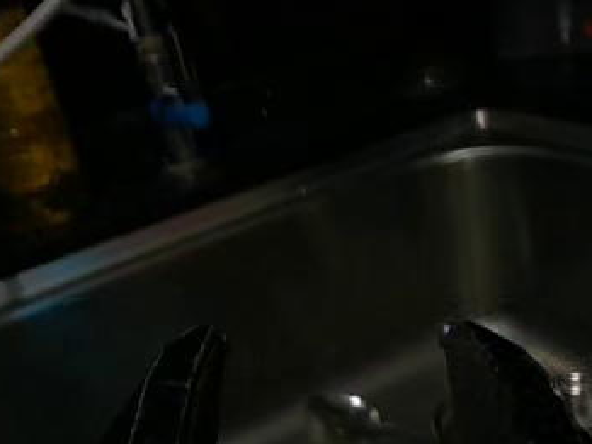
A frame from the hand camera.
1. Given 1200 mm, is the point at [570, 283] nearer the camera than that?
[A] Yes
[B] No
[A] Yes
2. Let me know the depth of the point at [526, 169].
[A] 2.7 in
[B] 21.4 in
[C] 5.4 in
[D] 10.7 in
[B] 21.4 in
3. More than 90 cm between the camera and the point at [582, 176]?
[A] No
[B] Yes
[A] No
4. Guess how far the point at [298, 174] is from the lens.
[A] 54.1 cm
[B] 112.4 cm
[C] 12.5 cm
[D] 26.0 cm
[A] 54.1 cm
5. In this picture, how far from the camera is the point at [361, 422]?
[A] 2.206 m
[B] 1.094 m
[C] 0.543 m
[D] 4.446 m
[C] 0.543 m
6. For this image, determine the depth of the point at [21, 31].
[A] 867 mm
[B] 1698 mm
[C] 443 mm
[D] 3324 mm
[C] 443 mm
